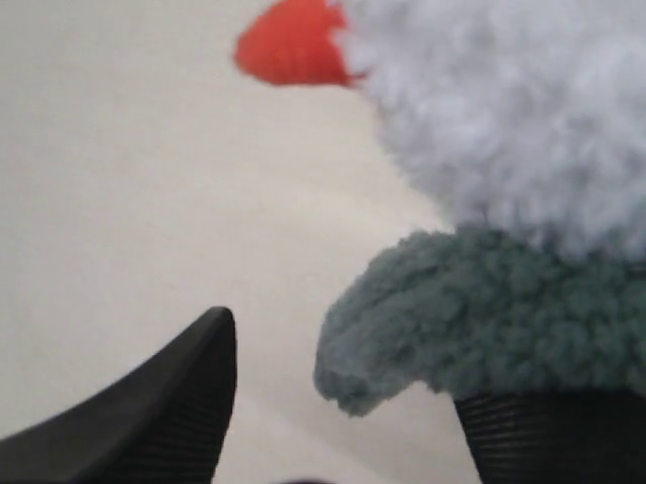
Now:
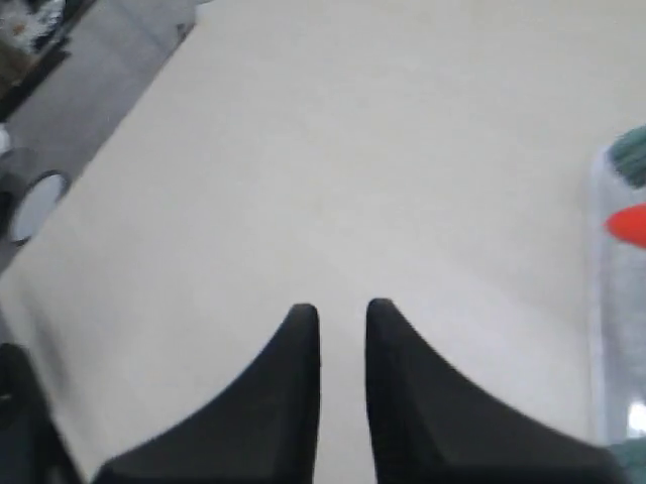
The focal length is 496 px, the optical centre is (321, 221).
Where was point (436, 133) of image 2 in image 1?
[222, 29]
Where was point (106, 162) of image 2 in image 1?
out of view
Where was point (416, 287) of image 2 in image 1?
[242, 231]
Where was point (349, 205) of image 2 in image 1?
[153, 152]
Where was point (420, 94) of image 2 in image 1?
out of view
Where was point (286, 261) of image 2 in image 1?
[105, 245]
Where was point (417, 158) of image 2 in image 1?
[209, 69]
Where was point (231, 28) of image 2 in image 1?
out of view
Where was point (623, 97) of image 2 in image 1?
out of view
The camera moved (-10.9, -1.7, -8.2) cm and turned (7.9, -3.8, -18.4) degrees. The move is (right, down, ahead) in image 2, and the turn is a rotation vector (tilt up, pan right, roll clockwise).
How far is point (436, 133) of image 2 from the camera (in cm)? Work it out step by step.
In image 1: (222, 29)
Lens distortion: small
Corrected for the turn = (222, 29) rotated by (-7.9, 3.8, 18.4) degrees = (310, 89)
Shift in x = 310 - 436 = -126 px
Pixels from centre = 310 - 321 = -11 px
Depth = (focal length * move right - pixels from centre * move ahead) / shift = (496 * (-10.9) - (-11) * (-8.2)) / (-126) = (-5406.4 - 90.2) / (-126) = -5496.6 / (-126) = 43.6 cm
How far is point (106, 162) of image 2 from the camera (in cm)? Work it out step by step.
In image 1: out of view, so can't triangulate
Depth: about 70.0 cm
